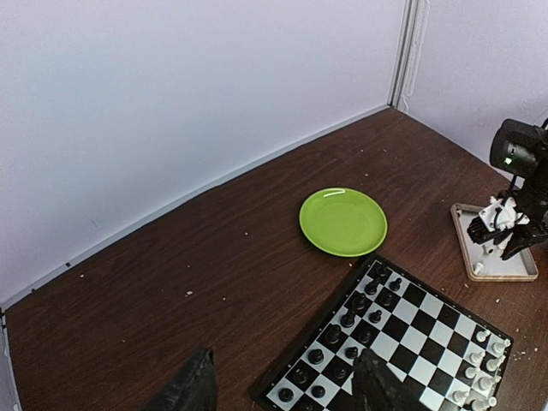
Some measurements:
Wrist camera view: which way, up or down, to aim the gripper at the white pawn at x=499, y=347?

Down

Which direction along each gripper axis, and how far, to get the fingertips on the white chessman at x=485, y=383? Report lengths in centimeters.

27.4 cm to the right; 23.5 cm down; 9.8 cm forward

What is the remaining forward travel for the fingers to reach the green plate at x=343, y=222? Report lengths in centimeters.

38.0 cm

Which side would I find the white pawn at x=499, y=347 on relative to my fingers, left or right?

Right

Which way is the board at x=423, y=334, left or right of the gripper jaws?

Right

What's the lateral misalignment of the green plate relative to the jaws? Report lengths in centimeters.

10.2 cm to the right

How far forward along the approach axis does the white pawn at x=499, y=347 sit relative to the gripper's fingertips? Report lengths in centimeters.

14.1 cm

